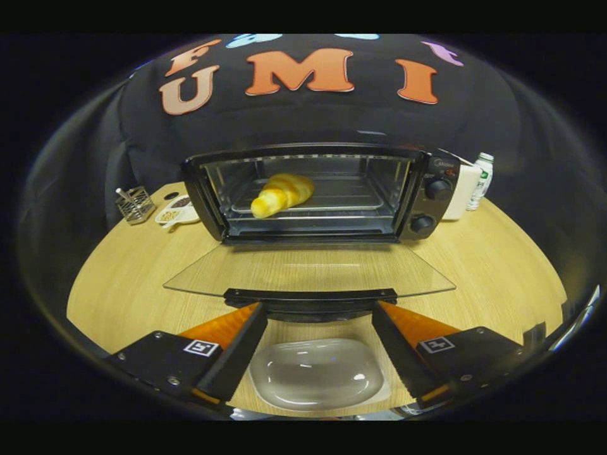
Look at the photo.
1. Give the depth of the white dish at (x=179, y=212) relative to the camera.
About 0.476 m.
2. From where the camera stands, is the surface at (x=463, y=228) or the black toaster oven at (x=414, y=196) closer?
The black toaster oven at (x=414, y=196).
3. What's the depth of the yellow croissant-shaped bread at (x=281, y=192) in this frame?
About 0.288 m.
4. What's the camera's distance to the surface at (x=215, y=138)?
About 0.773 m.
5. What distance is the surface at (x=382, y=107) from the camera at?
About 0.630 m.
